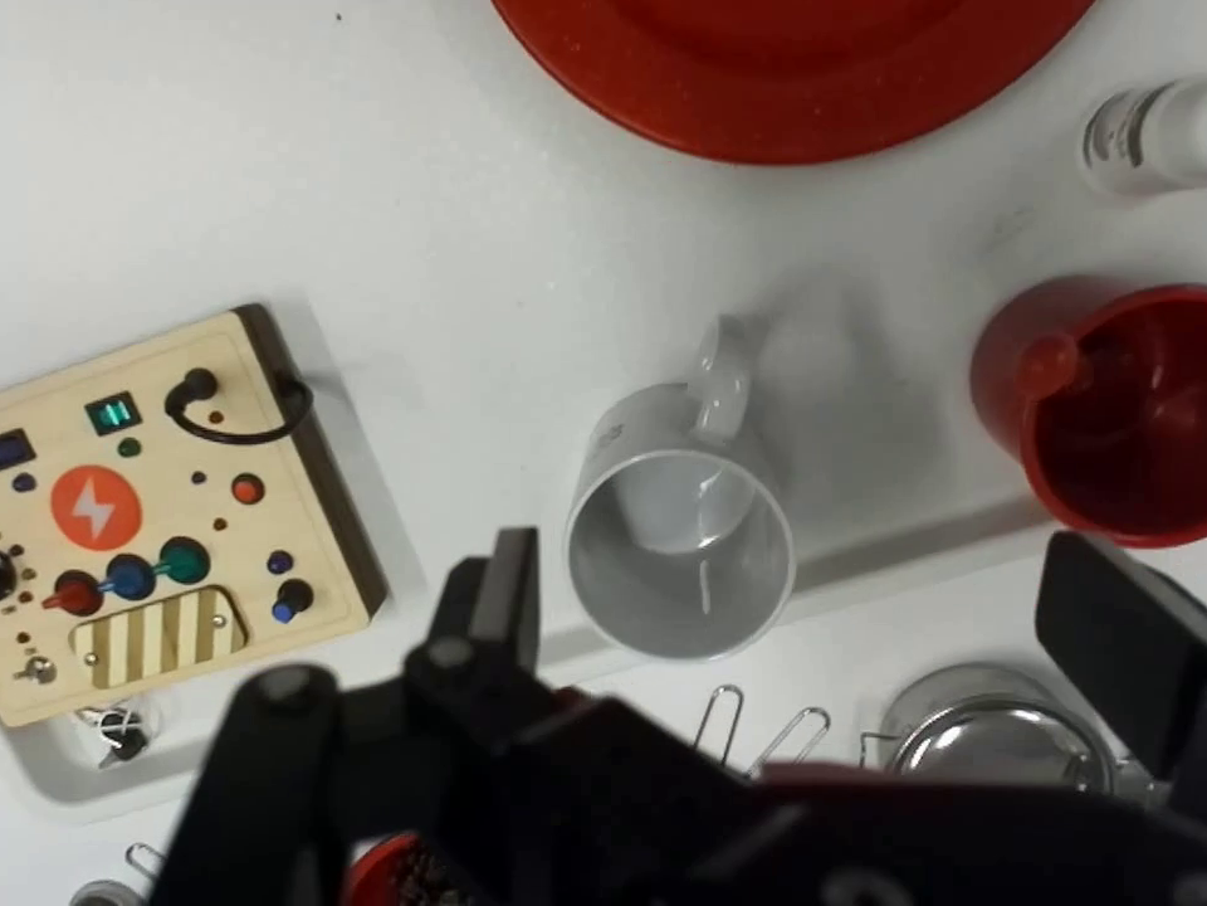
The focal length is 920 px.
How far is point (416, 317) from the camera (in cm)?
39.5
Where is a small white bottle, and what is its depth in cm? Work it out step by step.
Location: (1178, 131)
Opposite edges: (1172, 80), (1191, 189)
Span in pixels = sqrt((1191 - 1172)^2 + (189 - 80)^2) = 111 px
Actual span: about 3.6 cm
Distance = focal length * actual span / span in pixels = 920 * 3.6 / 111 = 29.8 cm
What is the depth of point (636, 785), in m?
0.09
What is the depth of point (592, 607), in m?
0.34
